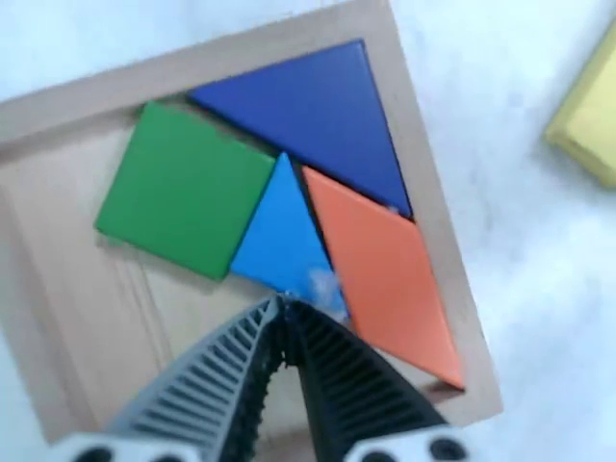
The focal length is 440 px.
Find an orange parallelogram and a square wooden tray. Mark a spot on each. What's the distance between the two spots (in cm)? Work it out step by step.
Orange parallelogram: at (386, 279), depth ≈ 11.1 cm
Square wooden tray: at (425, 192), depth ≈ 11.0 cm
Difference across the image ≈ 2.4 cm
Depth difference = 11.1 - 11.0 = 0.1 cm
Straight-line distance = √(difference across the image² + depth difference²) = √(2.4² + 0.1²) = 2.4 cm
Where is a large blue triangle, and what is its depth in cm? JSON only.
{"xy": [318, 116], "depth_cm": 10.5}
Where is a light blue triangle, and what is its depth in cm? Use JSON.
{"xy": [285, 240], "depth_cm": 10.9}
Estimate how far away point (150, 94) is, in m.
0.104
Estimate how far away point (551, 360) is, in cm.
12.2
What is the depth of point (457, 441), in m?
0.076
